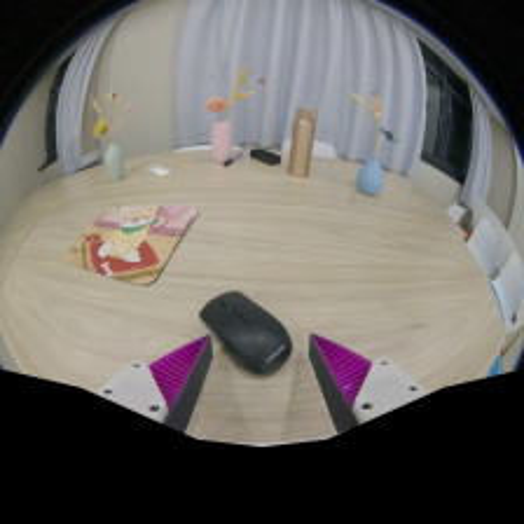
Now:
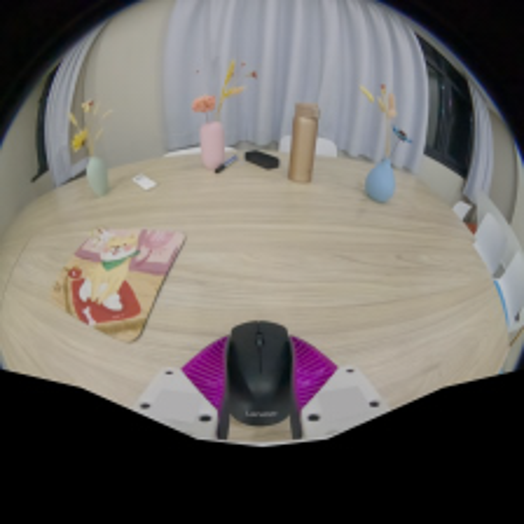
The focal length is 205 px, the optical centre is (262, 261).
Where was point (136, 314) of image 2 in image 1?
[154, 264]
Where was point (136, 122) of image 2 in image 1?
[148, 119]
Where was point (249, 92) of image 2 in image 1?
[255, 96]
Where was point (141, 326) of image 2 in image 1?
[158, 273]
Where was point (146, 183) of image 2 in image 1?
[161, 171]
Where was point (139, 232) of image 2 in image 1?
[157, 207]
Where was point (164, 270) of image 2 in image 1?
[181, 233]
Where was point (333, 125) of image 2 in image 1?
[333, 130]
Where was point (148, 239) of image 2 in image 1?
[166, 212]
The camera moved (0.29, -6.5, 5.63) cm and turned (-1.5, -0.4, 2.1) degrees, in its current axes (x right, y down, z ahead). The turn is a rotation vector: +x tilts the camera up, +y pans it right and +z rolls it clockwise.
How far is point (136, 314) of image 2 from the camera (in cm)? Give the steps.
Match in image 1: (154, 264)
Lens distortion: too large to triangulate
Estimated depth ~ 21.9 cm
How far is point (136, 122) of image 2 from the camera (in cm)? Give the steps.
Match in image 1: (148, 119)
Lens distortion: too large to triangulate
Estimated depth ~ 83.4 cm
